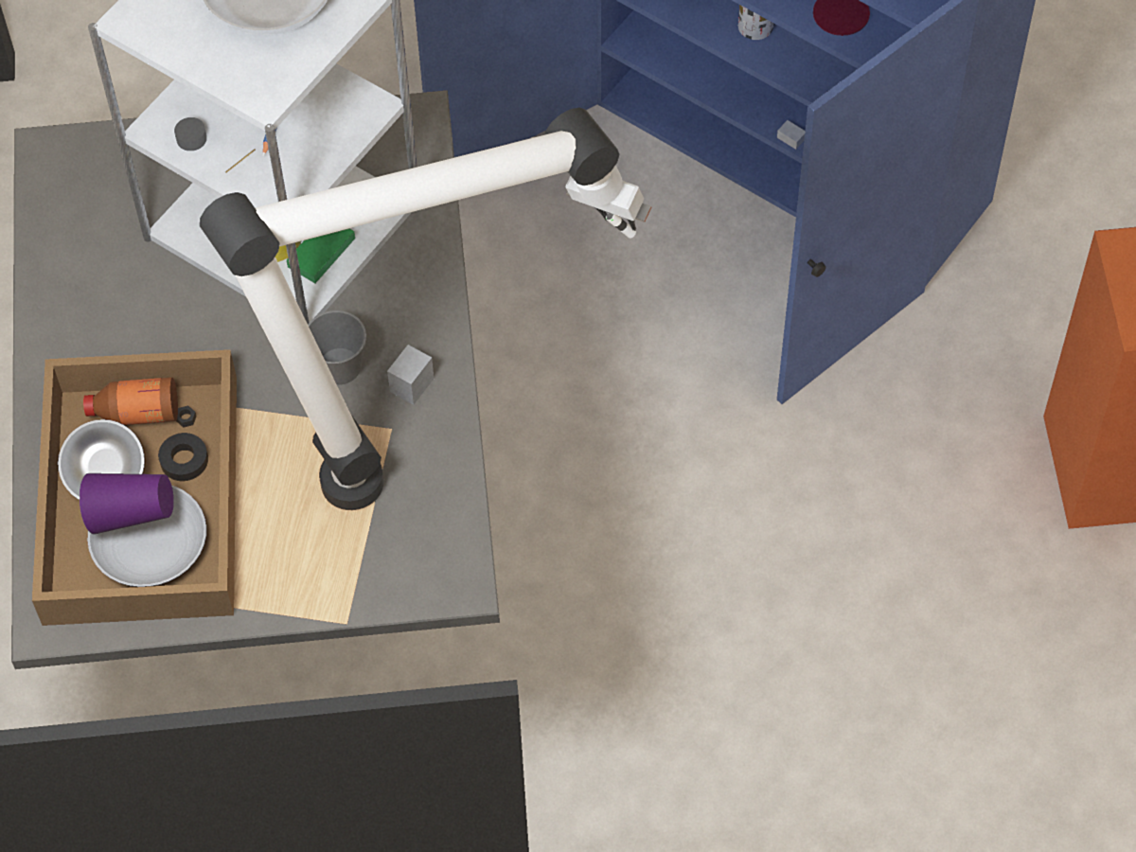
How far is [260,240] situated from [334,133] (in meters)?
0.667

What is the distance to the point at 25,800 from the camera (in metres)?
3.271

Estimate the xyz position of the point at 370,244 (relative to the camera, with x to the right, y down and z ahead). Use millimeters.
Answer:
(-290, -266, 3906)

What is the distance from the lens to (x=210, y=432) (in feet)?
12.341

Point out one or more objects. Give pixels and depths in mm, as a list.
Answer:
- bottle (134, 401): 3708 mm

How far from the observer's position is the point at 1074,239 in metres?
4.980

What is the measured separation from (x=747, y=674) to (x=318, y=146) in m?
1.332

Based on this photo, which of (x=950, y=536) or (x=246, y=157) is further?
(x=950, y=536)

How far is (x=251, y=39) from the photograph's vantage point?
11.475 ft

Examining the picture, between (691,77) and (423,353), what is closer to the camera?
(423,353)

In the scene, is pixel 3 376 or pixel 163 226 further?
pixel 3 376

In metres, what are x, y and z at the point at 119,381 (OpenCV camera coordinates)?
(-0.636, -0.064, 3.779)

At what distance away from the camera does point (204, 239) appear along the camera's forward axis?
391.4 cm

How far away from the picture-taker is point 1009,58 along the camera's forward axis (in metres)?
4.576

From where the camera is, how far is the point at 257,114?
11.271ft

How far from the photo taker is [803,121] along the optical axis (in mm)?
4894

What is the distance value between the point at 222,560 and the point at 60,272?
0.595m

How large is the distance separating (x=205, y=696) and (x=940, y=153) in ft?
5.088
